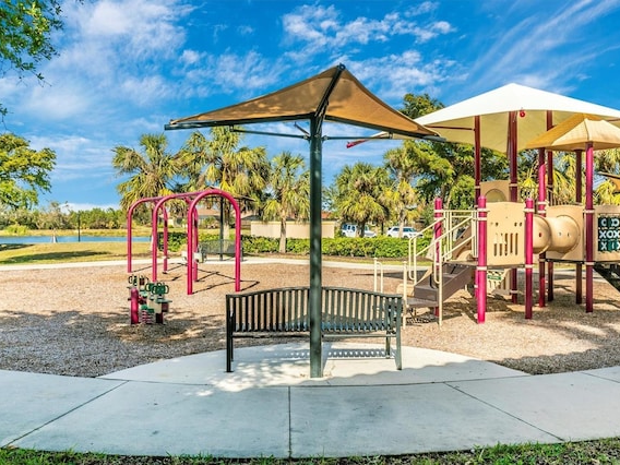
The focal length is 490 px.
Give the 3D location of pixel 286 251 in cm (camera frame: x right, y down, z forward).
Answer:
(-145, 117, 3048)

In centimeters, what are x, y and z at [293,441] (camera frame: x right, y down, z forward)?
(-12, 150, 355)

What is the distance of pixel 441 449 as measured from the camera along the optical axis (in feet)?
11.3

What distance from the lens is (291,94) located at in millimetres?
5008

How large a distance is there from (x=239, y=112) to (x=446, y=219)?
19.3 ft

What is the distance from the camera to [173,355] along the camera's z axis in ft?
21.1

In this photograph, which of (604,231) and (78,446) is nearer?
(78,446)

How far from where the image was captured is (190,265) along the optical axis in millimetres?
12748

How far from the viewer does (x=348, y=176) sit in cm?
5345

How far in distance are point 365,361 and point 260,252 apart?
81.9ft

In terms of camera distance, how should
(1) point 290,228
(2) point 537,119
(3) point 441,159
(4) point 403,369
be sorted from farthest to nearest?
(1) point 290,228 → (3) point 441,159 → (2) point 537,119 → (4) point 403,369

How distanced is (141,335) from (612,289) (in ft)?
40.6

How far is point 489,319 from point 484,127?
623 cm

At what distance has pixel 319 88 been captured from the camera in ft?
16.1

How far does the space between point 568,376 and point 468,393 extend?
4.55 ft

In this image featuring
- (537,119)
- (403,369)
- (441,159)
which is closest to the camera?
(403,369)

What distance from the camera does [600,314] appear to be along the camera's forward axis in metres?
9.79

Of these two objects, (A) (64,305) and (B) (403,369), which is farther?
(A) (64,305)

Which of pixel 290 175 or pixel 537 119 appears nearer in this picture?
pixel 537 119

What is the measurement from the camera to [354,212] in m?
38.2

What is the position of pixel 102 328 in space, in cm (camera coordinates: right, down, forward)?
(-349, 160, 831)

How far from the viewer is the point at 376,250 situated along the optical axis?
2734 cm

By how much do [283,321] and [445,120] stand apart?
645 cm
